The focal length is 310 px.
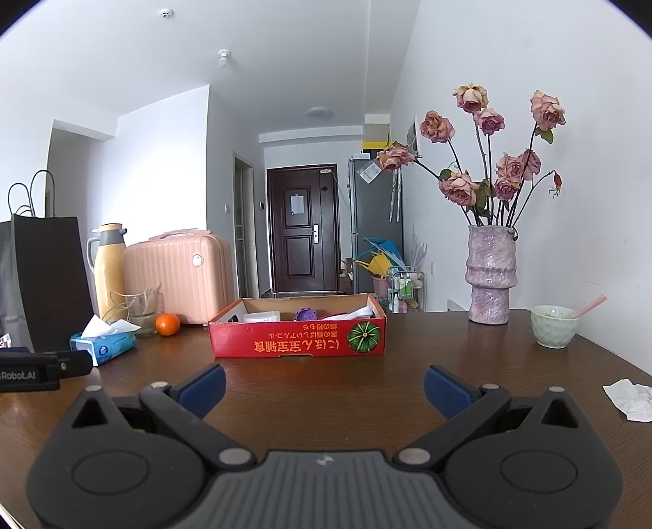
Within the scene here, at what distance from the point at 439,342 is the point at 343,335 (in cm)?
20.7

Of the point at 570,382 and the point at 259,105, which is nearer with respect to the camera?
the point at 570,382

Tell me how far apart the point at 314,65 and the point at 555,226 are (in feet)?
9.274

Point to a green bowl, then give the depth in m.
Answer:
[552, 327], 0.456 m

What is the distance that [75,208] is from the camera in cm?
292.9

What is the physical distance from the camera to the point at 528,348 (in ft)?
1.599

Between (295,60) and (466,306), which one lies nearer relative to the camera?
(466,306)

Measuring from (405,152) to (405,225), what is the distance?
2.536 m

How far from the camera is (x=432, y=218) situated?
2.019 m

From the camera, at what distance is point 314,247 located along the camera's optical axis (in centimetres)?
499.9

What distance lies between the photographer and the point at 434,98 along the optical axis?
5.374 feet

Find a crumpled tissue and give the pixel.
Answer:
[630,399]

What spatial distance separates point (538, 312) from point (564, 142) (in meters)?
0.431

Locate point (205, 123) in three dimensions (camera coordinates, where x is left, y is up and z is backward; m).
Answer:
(1.230, 1.491, -2.767)

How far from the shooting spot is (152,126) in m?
2.808

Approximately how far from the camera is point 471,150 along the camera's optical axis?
121.1 cm

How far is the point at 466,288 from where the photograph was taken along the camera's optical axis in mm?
1378

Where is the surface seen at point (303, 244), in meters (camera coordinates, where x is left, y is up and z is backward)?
(0.365, 0.334, -5.008)

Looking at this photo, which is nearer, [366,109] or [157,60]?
[157,60]
